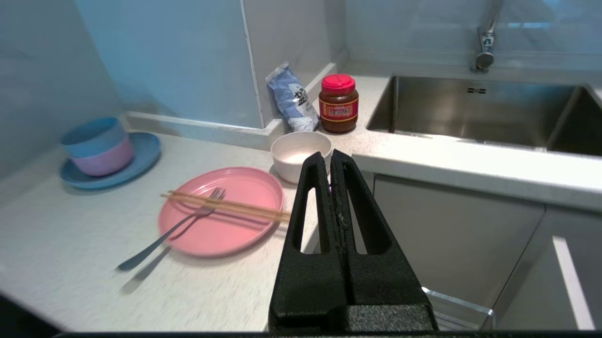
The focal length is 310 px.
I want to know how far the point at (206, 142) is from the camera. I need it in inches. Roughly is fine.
29
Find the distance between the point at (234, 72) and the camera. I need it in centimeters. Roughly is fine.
60
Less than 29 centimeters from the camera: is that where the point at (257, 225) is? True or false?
False.
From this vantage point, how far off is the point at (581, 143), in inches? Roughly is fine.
29
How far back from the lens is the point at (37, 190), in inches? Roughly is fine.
25
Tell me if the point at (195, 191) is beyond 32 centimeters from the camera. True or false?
True.
